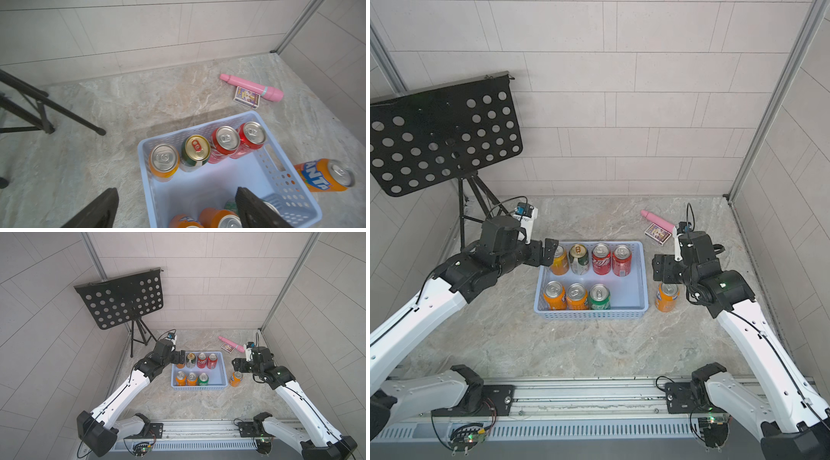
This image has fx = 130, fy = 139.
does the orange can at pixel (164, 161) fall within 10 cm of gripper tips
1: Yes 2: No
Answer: 2
